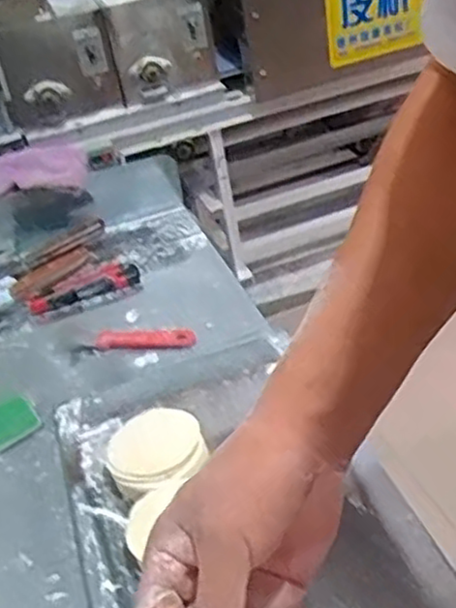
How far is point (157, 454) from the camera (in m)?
0.655
